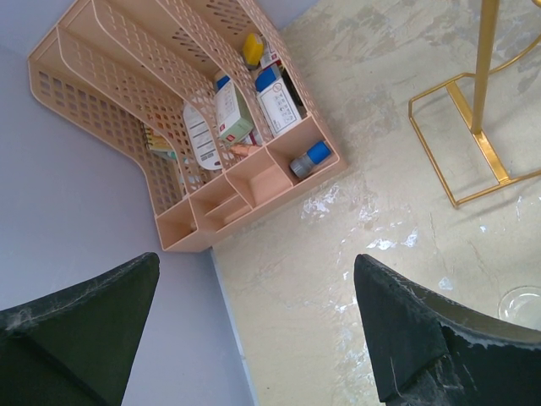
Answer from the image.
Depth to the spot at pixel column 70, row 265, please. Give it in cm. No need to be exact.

I'd estimate 43 centimeters.

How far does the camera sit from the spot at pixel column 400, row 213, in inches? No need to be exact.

Roughly 18 inches.

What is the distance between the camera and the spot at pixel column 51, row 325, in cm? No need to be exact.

Estimated at 8 centimeters.

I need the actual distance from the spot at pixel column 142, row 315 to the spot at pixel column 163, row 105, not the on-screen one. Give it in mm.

It's about 570 millimeters.

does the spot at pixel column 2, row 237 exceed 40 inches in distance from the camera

no

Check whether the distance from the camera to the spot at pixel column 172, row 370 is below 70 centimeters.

yes

